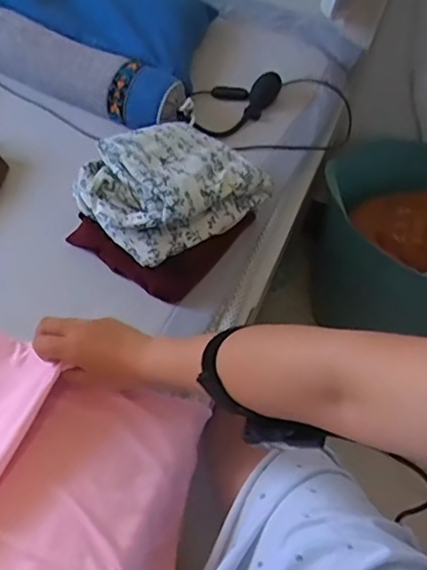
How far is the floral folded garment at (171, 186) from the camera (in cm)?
70.2
